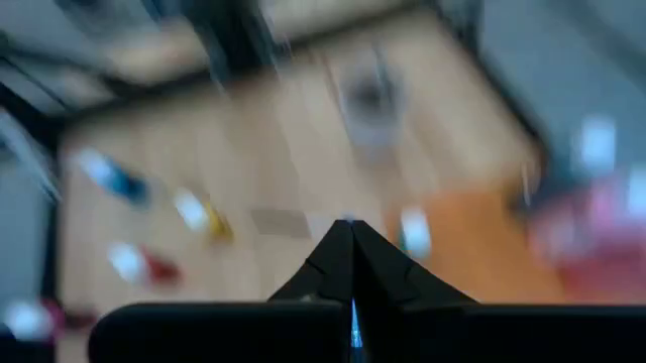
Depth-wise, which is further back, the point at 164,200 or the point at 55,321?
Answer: the point at 164,200
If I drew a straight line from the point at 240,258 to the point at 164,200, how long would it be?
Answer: about 16.2 centimeters
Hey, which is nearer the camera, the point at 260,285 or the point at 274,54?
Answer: the point at 260,285
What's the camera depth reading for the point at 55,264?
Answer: about 48.1 centimeters
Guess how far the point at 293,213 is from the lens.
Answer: about 47.1 centimeters
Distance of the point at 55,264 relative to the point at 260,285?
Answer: about 31.8 centimeters
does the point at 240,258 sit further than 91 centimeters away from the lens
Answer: nope
